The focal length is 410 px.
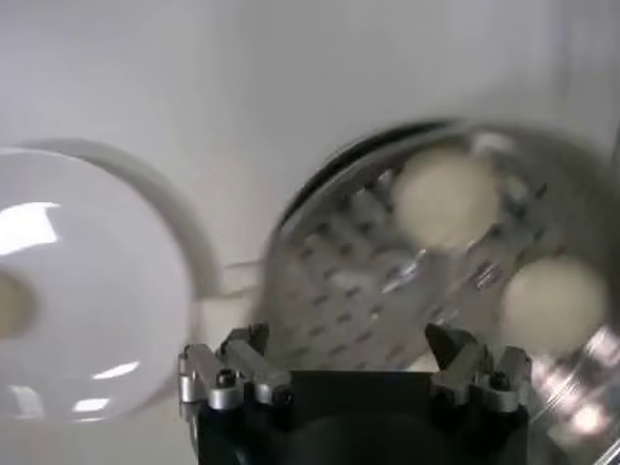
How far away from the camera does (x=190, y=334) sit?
47.7 centimetres

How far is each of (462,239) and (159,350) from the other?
36.5cm

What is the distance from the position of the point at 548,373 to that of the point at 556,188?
6.34 inches

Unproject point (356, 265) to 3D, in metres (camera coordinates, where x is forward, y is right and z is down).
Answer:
(0.325, 0.037, 0.026)

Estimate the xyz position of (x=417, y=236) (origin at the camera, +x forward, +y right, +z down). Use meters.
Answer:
(0.314, 0.083, 0.003)

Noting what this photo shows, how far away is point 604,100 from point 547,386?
31.6cm

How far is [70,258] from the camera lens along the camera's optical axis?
18.52 inches

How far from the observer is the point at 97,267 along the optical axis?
18.59 inches

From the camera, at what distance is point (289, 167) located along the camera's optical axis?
0.453 metres

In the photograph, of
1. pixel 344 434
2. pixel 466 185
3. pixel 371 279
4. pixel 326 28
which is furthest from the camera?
pixel 326 28

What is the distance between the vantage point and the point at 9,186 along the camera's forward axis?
44.6 centimetres

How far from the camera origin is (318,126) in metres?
0.443

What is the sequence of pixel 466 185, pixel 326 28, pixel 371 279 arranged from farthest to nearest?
1. pixel 326 28
2. pixel 371 279
3. pixel 466 185

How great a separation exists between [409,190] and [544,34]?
278 mm

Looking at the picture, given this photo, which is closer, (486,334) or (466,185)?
(466,185)

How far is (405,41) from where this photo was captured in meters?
0.423

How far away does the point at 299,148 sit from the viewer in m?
0.449

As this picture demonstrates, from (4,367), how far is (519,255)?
0.576 metres

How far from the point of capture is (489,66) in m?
0.428

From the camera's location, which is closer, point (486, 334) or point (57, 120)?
point (486, 334)

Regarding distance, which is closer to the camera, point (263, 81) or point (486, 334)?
point (486, 334)

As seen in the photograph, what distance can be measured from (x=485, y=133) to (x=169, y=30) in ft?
1.086

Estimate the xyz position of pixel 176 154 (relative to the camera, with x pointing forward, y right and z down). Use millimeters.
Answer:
(449, -143, -83)
